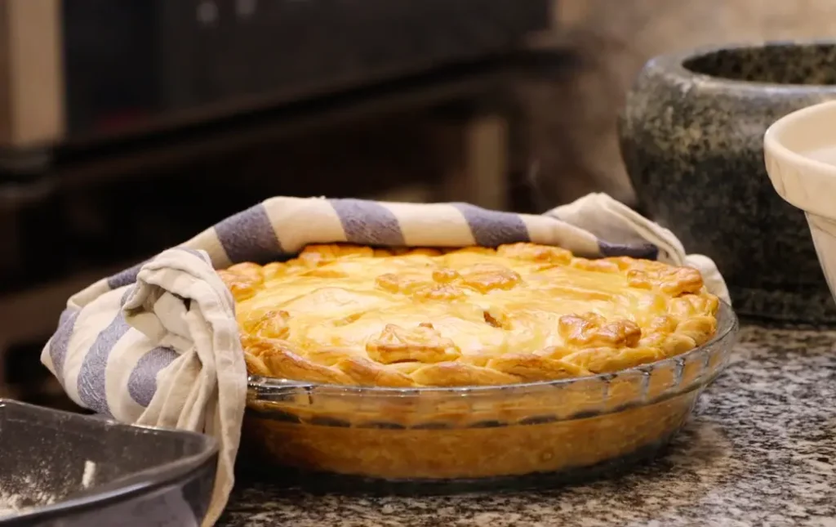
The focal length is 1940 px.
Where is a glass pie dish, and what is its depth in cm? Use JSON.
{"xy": [480, 420], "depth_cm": 89.7}
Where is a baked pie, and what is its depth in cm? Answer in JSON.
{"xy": [462, 314], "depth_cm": 96.6}
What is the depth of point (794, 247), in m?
1.178
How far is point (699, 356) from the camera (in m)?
0.944
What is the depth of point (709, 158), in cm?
118.2
